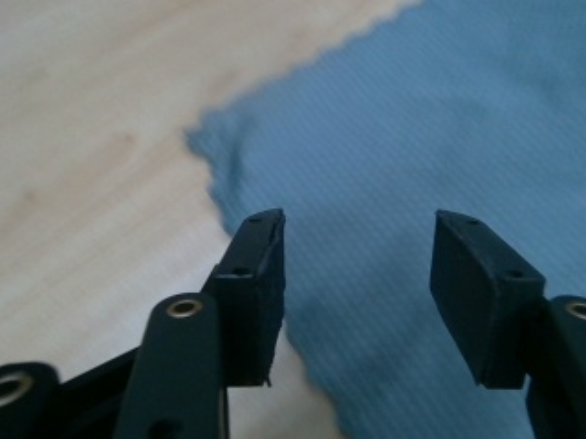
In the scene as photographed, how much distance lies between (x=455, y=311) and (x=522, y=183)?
64mm

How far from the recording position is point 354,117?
14.7cm

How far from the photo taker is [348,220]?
0.130 metres

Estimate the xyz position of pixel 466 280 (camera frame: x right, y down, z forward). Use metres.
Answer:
(0.035, 0.012, 0.078)

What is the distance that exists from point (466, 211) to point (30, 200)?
0.524ft

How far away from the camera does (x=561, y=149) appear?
12.6 cm

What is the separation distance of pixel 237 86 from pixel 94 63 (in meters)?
0.073

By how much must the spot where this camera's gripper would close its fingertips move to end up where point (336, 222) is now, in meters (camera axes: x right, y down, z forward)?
(-0.003, -0.007, 0.018)

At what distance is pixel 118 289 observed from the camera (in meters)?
0.135

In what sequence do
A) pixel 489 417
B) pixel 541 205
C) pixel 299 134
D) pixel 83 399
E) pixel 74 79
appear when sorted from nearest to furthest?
1. pixel 83 399
2. pixel 489 417
3. pixel 541 205
4. pixel 299 134
5. pixel 74 79

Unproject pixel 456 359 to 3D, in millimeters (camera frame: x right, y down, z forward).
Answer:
(45, 39, 106)

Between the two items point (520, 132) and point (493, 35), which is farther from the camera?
point (493, 35)

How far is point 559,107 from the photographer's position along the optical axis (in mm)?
132

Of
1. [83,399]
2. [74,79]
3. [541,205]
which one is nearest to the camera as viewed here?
[83,399]

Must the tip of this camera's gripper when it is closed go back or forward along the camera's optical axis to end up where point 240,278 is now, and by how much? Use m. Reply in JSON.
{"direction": "back", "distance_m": 0.040}

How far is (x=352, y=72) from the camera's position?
15.7 centimetres

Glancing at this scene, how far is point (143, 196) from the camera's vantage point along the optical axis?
0.490 ft

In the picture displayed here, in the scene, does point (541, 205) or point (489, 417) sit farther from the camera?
point (541, 205)

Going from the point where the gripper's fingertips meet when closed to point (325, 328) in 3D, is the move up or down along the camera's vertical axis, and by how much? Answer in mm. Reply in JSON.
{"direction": "down", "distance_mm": 24}

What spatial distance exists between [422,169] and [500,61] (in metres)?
0.057

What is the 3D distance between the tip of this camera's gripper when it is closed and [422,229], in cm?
2.6

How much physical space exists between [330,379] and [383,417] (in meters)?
0.017

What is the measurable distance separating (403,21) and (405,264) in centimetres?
10.7

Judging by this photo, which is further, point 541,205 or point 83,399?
point 541,205

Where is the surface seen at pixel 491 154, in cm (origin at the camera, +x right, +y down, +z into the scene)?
(6.7, -2.2, 13.0)

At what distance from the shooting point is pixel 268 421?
0.109 m

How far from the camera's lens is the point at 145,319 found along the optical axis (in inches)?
5.06
